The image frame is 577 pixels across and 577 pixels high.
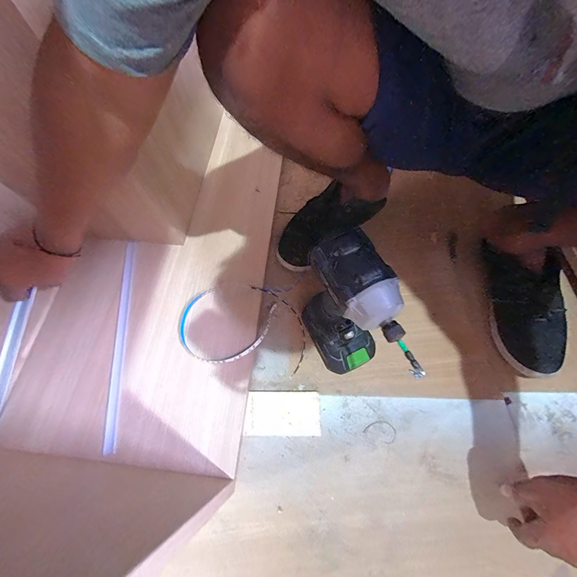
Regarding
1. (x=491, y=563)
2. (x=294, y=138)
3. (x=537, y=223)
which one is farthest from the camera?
(x=537, y=223)

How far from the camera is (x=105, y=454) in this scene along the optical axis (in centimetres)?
38.7

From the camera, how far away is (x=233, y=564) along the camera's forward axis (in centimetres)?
36.3

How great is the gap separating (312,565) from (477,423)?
297mm

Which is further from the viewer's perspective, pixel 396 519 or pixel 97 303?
pixel 97 303

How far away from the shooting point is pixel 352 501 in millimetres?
389

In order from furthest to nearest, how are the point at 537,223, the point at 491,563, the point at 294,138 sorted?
1. the point at 537,223
2. the point at 491,563
3. the point at 294,138

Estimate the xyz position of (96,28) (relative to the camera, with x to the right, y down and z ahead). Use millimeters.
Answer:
(-119, -161, 176)

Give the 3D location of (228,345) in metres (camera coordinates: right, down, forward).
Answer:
(-0.093, 0.087, 0.437)

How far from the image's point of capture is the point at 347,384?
44.8 cm

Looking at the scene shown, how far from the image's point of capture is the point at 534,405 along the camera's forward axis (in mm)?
427

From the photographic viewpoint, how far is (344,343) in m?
0.418

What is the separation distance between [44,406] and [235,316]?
0.309 m

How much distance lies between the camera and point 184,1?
0.163 metres

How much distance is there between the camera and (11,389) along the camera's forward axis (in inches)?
16.93

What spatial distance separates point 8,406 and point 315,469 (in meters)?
0.463

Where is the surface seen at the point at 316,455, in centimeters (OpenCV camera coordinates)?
(4.1, 24.4, 41.3)

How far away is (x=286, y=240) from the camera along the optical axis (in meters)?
0.528

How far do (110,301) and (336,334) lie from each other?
0.391m

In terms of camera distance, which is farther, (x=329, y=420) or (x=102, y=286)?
(x=102, y=286)

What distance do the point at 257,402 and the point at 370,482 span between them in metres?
0.192

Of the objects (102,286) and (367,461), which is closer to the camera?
(367,461)
